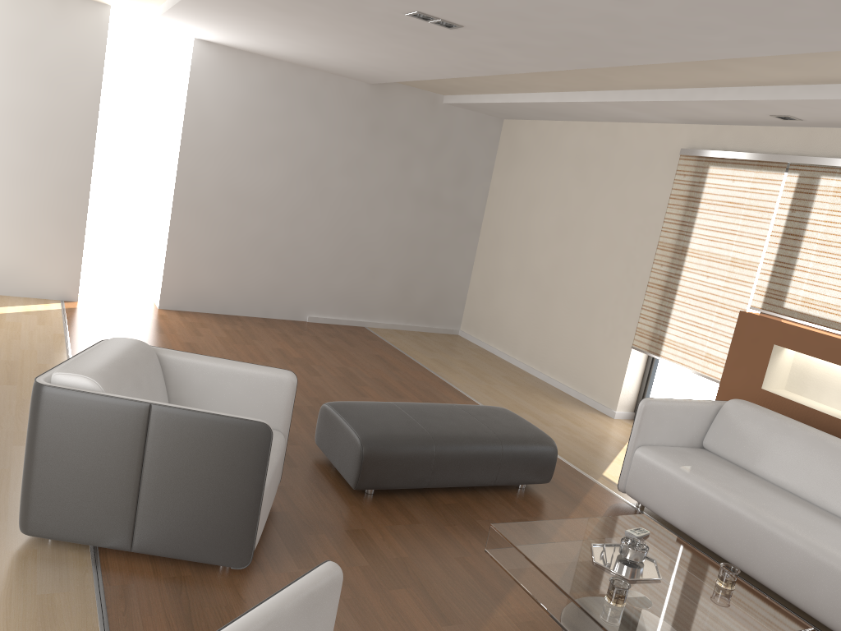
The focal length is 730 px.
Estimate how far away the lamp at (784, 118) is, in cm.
475.5
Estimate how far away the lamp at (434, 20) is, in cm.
395.8
